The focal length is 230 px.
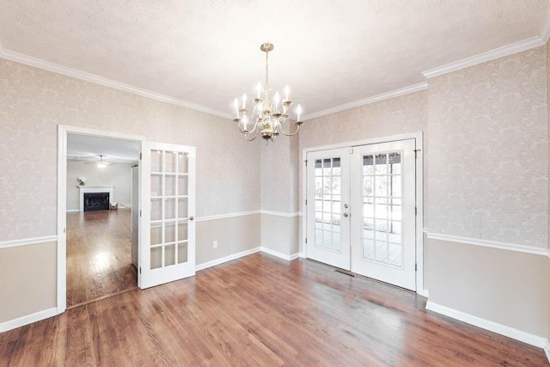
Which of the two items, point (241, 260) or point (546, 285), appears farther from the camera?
point (241, 260)

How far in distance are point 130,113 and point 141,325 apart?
104 inches

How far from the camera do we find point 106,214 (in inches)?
403

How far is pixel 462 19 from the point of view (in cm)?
183

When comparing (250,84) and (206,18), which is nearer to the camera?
(206,18)

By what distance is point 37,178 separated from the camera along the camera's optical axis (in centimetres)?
246

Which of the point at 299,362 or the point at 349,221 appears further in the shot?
the point at 349,221

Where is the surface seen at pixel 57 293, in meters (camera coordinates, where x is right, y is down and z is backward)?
(-2.45, 1.24, -2.55)

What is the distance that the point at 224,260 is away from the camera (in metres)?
4.23

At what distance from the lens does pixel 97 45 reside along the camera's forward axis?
2.18 meters

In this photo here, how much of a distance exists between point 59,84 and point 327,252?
4431mm

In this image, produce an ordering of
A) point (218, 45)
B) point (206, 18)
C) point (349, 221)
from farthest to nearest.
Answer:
point (349, 221)
point (218, 45)
point (206, 18)

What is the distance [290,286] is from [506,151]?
2910 millimetres

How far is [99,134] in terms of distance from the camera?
2.87 meters

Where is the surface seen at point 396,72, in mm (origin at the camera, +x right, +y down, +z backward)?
(1453, -1325, -2713)

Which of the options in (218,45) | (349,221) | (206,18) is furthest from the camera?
(349,221)

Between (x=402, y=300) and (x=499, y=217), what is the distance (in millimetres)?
1443

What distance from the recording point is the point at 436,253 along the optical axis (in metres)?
2.65

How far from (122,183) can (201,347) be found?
1308 centimetres

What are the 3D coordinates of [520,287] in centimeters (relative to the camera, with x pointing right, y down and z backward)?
(235, 100, -218)

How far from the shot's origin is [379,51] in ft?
7.47

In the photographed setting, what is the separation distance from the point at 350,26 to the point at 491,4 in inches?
39.2

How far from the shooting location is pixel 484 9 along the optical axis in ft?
5.64
